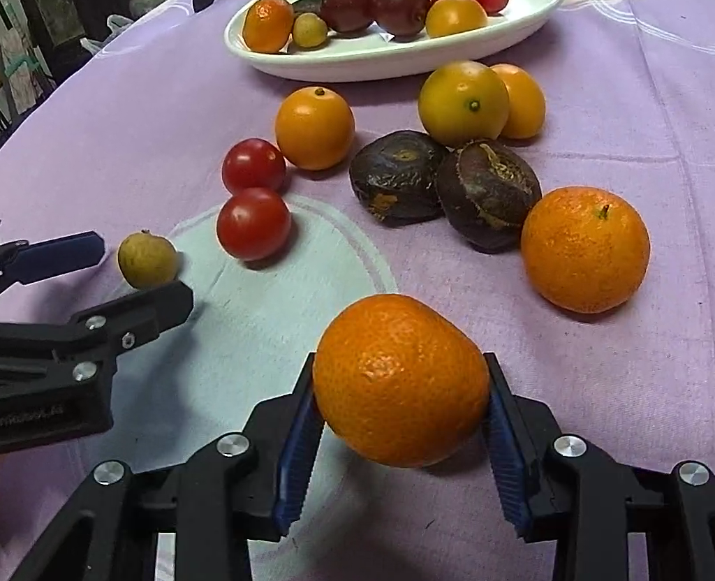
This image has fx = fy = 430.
Is it more than 300 mm from the camera to the spot at (698,294)? Answer: No
The spot at (304,24) — depth, in mm? Digits only. Answer: 253
Would the spot at (543,410) be farther from the viewpoint than the spot at (449,180)? Answer: No
